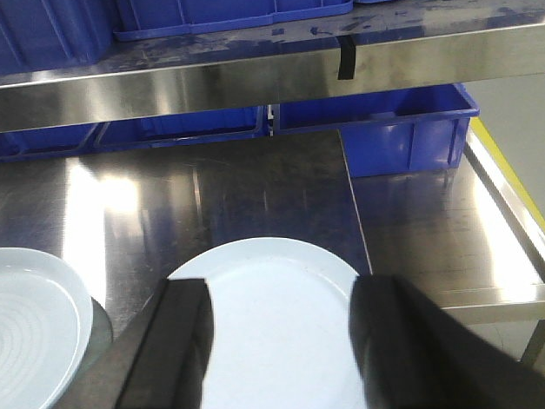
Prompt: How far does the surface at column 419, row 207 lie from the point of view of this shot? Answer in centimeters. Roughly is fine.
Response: 101 centimeters from the camera.

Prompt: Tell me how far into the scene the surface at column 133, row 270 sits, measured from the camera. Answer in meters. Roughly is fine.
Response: 0.40 meters or so.

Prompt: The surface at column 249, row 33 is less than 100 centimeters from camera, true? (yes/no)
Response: yes

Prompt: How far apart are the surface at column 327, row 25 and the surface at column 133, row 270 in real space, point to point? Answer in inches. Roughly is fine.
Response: ~16 inches

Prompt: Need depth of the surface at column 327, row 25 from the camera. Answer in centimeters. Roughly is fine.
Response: 57 centimeters from the camera.

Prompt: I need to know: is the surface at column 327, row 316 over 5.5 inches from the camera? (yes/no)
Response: yes

